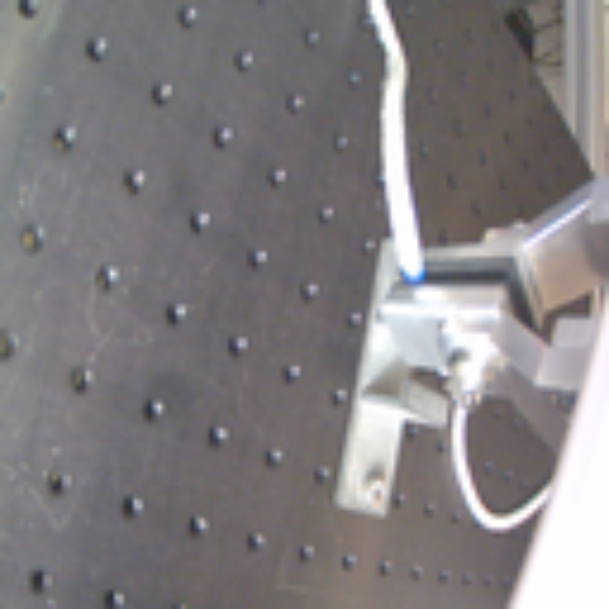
Query: Report the point-to-point distance between the spot at pixel x=340, y=406 and the spot at pixel x=68, y=340. (in m) Just the number.
Result: 0.109
Query: Give me the range from the camera to the spot at pixel x=68, y=340. (in m) Just the number.
Result: 0.139
Query: the depth at the spot at pixel x=340, y=406? (in m) Just the number.
Result: 0.202
Query: What is the Euclidean distance between the spot at pixel x=249, y=344 and the spot at pixel x=145, y=183? (in m) Just the number.
Result: 0.056
Query: Depth check: is the spot at pixel x=264, y=459 in front of the spot at pixel x=145, y=183 from the camera's point of view? Yes or no?
Result: No
Query: Distance of the spot at pixel x=383, y=68 from the lens? (in m) Just the number.
Result: 0.219
Query: How far back from the lens is the spot at pixel x=249, y=344? (in m) Just the number.
Result: 0.177
Query: What depth would a depth sensor at the camera report for the spot at pixel x=64, y=587? (in m) Just the number.
Result: 0.135
